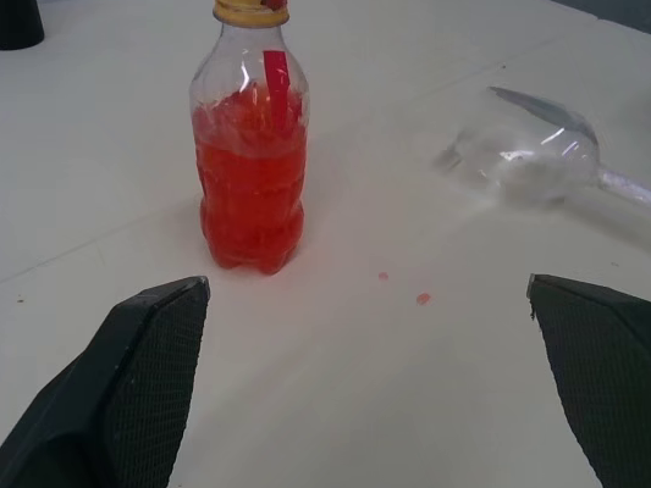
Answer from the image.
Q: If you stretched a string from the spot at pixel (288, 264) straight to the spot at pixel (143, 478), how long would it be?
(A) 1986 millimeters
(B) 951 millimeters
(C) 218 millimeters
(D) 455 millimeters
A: C
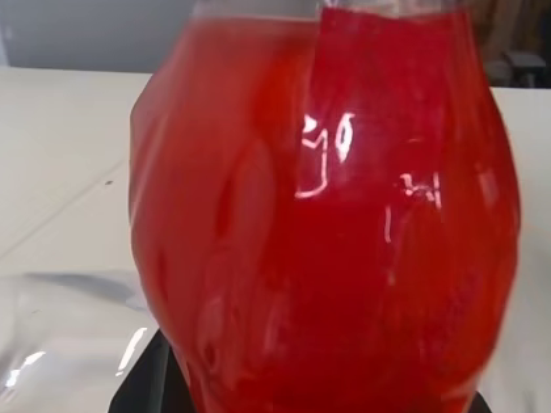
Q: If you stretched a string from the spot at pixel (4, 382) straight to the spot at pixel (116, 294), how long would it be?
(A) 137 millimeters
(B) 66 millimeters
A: B
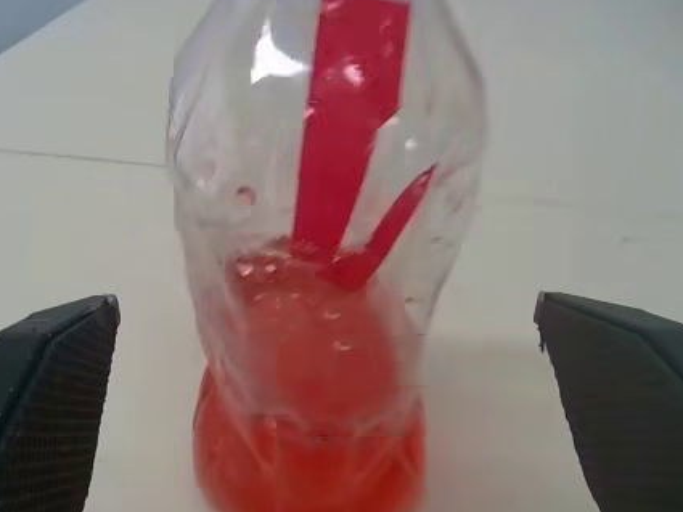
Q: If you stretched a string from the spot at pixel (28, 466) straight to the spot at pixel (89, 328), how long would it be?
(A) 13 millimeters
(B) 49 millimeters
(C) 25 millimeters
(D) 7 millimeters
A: C
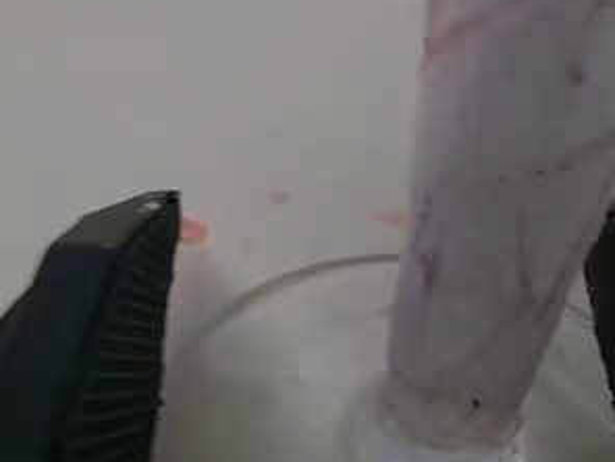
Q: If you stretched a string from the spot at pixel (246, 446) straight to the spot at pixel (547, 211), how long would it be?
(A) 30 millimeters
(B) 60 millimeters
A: B
